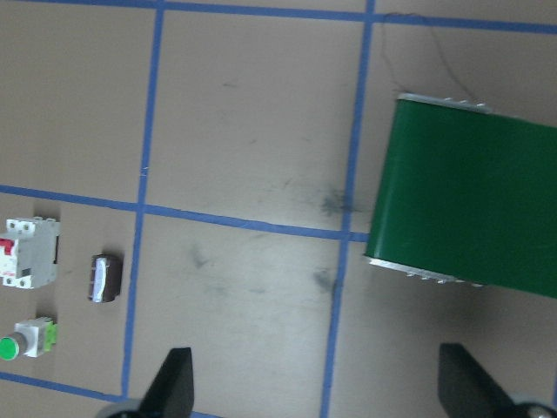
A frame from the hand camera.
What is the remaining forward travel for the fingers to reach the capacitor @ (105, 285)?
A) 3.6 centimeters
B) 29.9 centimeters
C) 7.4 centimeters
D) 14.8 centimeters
B
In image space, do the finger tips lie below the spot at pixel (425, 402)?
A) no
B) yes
A
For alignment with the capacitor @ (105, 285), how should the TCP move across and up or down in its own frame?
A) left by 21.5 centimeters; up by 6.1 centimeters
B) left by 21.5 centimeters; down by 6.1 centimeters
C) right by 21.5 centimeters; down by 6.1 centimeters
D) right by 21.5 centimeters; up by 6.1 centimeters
B
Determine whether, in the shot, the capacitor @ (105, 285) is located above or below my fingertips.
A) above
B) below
A
